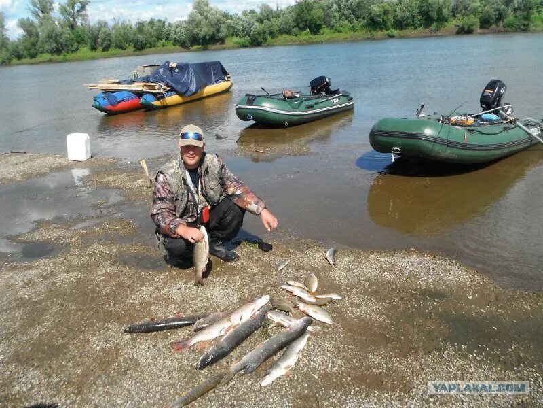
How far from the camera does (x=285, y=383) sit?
3.27 meters

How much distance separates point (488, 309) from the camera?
13.2 ft

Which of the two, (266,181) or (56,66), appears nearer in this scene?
(266,181)

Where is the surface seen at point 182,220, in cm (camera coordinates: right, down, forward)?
(-96, 18, 457)

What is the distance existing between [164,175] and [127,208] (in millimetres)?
2949

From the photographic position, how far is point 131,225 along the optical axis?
21.0ft

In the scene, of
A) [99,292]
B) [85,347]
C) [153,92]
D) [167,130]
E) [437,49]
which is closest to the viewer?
[85,347]

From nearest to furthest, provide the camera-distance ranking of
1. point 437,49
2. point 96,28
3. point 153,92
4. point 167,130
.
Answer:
1. point 167,130
2. point 153,92
3. point 437,49
4. point 96,28

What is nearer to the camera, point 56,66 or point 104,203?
point 104,203

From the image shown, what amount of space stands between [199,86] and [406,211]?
14894mm

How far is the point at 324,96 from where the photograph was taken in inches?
536

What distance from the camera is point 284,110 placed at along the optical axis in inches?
483

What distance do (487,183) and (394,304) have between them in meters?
4.60

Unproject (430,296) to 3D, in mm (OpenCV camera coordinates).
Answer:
(1598, 930, 4238)

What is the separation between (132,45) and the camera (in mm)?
62688

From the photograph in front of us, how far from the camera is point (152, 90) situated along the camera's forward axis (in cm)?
1780

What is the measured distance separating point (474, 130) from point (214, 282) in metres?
5.96

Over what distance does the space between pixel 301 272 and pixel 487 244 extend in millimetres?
2523

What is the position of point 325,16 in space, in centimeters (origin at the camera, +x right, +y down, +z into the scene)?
(760, -2634, 5947)

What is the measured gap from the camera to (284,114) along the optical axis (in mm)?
12281

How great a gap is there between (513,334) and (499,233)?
2.35 metres

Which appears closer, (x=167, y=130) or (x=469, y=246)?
(x=469, y=246)

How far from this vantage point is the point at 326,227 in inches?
238
